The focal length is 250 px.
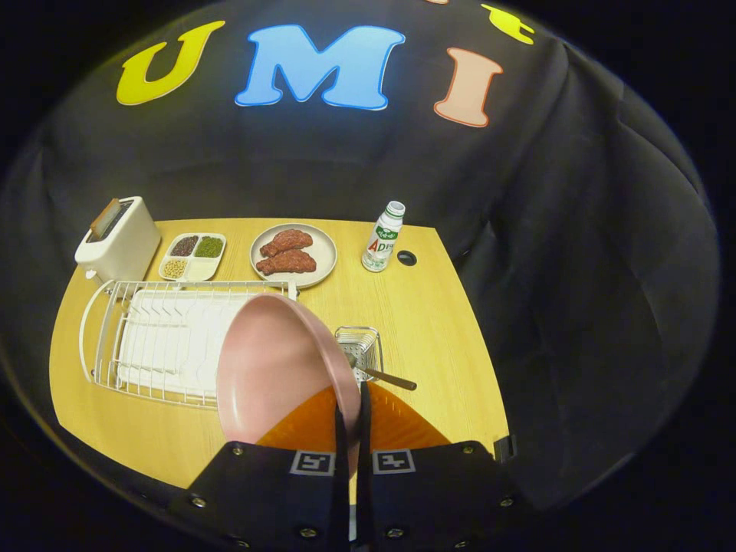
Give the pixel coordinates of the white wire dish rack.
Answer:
(157, 337)

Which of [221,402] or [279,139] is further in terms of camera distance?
[279,139]

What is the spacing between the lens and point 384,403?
108 mm

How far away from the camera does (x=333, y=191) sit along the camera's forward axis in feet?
2.03

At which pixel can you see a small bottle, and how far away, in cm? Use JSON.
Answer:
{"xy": [382, 237], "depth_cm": 48.8}

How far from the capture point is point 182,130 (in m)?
0.36

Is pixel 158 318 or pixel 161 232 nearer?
pixel 158 318

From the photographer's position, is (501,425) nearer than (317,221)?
Yes

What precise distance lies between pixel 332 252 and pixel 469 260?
2.037 feet

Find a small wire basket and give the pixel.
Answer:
(359, 348)

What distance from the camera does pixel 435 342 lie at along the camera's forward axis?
19.03 inches

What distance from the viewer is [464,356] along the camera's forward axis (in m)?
0.47

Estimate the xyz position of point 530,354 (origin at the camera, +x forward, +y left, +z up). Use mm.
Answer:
(656, -536, -285)

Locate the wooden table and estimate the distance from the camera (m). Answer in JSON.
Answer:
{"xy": [433, 337], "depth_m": 0.490}

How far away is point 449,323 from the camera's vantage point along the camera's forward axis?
0.52 m

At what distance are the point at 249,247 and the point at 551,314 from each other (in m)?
0.87

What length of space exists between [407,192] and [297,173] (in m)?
0.30

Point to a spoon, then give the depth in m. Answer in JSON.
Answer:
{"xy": [386, 377], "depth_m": 0.305}

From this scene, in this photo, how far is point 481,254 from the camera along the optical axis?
89.1 centimetres

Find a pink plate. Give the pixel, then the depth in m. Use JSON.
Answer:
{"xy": [277, 367], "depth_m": 0.190}

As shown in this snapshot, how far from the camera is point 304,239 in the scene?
0.58 m

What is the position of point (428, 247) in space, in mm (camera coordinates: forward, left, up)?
(691, -172, 94)

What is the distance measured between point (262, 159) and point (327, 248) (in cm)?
30.1
